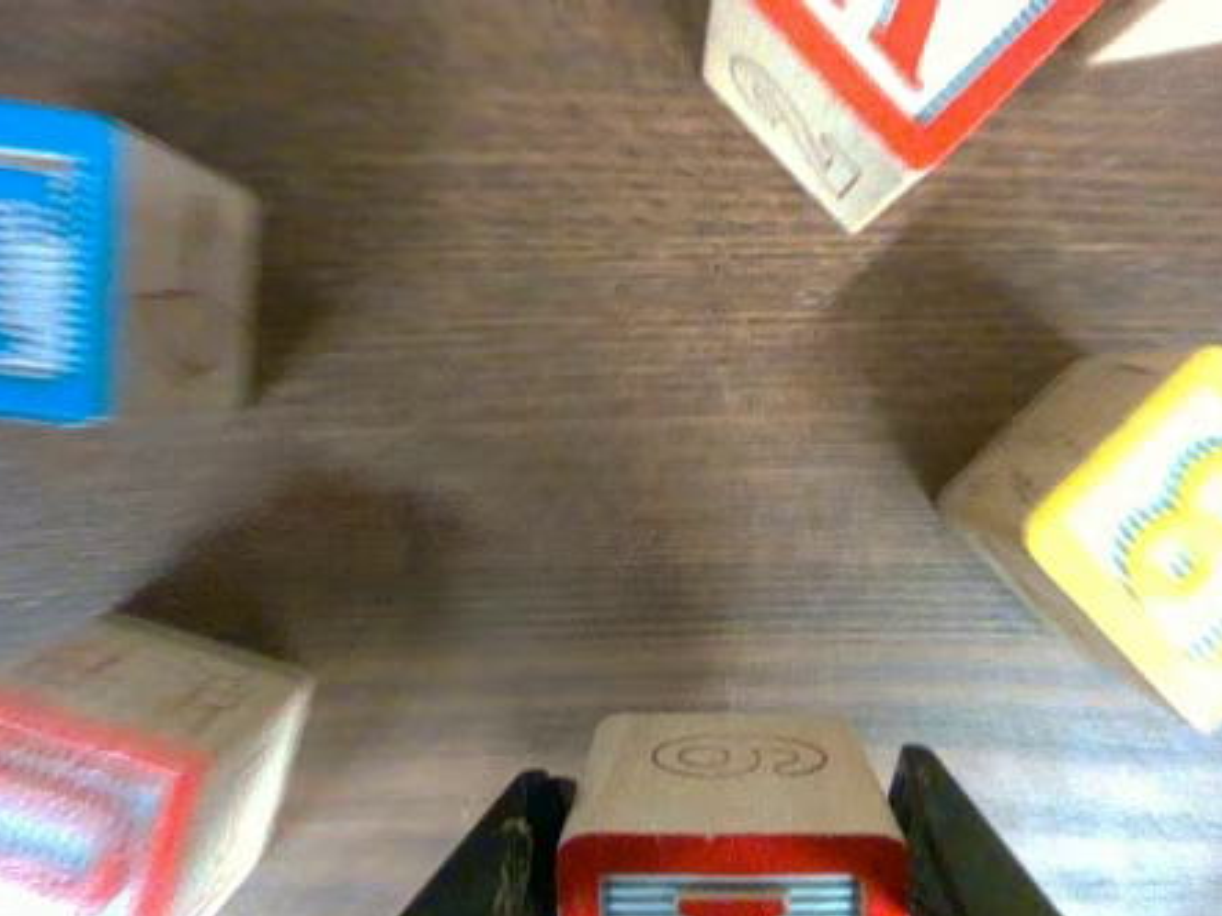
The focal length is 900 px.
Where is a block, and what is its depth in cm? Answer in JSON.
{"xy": [37, 274], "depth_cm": 8.8}
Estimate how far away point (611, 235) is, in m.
0.120
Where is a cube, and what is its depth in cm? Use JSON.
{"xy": [70, 826], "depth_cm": 9.4}
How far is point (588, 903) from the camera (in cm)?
7.7
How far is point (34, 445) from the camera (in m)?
0.120
